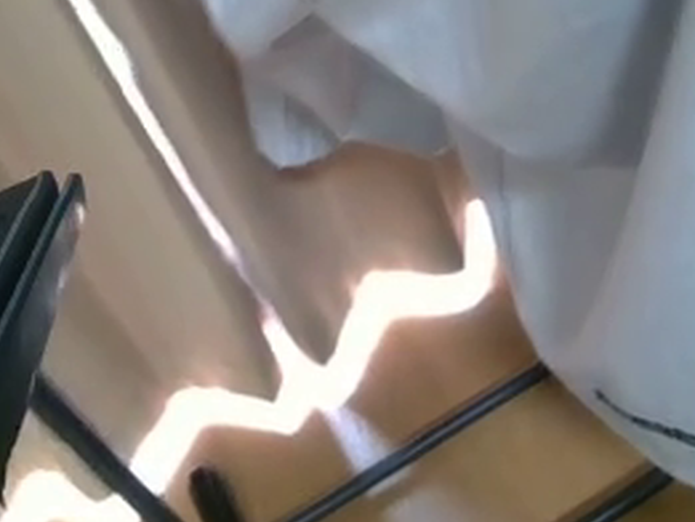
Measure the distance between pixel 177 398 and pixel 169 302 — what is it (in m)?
0.16

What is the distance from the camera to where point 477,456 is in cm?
86.3

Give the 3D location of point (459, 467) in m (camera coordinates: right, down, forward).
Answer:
(0.110, 0.204, 0.863)

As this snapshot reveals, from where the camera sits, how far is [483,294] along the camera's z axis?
3.171 ft

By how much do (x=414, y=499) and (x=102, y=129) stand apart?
1.513ft

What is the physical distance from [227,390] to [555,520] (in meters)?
0.36

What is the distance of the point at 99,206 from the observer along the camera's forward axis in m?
0.73

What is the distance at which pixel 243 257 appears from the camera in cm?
81.9

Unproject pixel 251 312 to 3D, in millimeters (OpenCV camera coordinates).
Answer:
(-96, 52, 868)

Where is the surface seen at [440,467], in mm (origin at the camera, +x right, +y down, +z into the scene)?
(92, 205, 868)

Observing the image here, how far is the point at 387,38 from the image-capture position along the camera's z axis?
0.40 meters

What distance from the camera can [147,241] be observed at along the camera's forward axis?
764mm

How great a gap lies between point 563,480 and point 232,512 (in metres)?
0.33

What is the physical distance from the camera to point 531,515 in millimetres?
815

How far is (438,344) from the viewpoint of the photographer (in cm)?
95.2

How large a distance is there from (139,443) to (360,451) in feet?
0.77

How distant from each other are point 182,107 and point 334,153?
201 millimetres

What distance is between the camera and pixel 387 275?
0.97 metres
